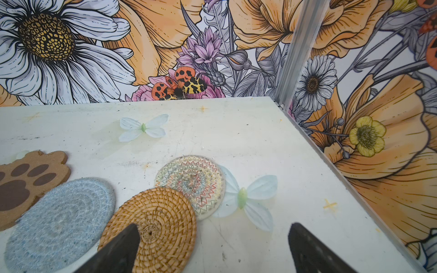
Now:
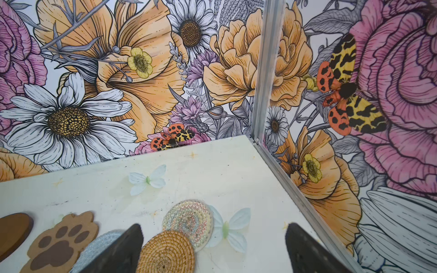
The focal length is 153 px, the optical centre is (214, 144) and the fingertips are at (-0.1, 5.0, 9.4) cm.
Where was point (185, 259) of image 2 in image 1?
[183, 228]
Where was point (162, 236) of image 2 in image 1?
[153, 193]
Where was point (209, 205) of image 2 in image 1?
[220, 165]
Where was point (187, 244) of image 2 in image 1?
[187, 208]
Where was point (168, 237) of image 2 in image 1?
[161, 195]
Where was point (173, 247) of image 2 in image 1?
[167, 209]
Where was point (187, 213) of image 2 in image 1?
[191, 170]
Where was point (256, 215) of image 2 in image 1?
[286, 187]
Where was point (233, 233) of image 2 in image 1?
[252, 203]
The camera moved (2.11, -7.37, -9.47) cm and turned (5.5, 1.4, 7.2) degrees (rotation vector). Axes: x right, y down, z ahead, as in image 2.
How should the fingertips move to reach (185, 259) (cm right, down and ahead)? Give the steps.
In image 1: (183, 228)
Lens distortion: small
Corrected for the turn = (183, 228) rotated by (-5.5, -1.4, -7.2) degrees = (190, 252)
Parallax in y = 252 − 259 = -7 px, too small to triangulate
Estimated depth ≈ 26.5 cm
Right of the camera ≈ -4.9 cm
Down from the camera ≈ 18.7 cm
Offset = (right, down, depth) − fingertips = (-4.9, 18.7, 26.5) − (-0.1, 5.0, 9.4) = (-4.8, 13.7, 17.1) cm
Between the fingers? no
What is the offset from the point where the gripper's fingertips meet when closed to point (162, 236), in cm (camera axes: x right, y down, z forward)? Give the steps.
In image 1: (153, 193)
Lens distortion: small, but non-square pixels can throw off triangulation
Estimated depth ≈ 29.5 cm
Right of the camera ≈ -9.8 cm
Down from the camera ≈ 16.6 cm
Offset = (right, down, depth) − fingertips = (-9.8, 16.6, 29.5) − (-0.1, 5.0, 9.4) = (-9.7, 11.6, 20.1) cm
Between the fingers? no
